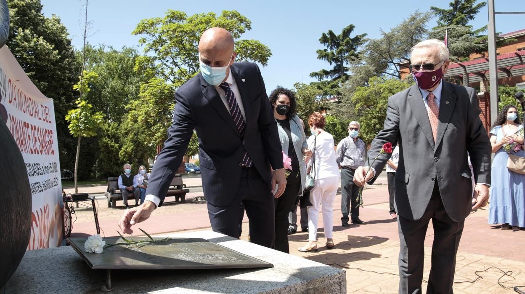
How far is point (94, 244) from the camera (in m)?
2.01
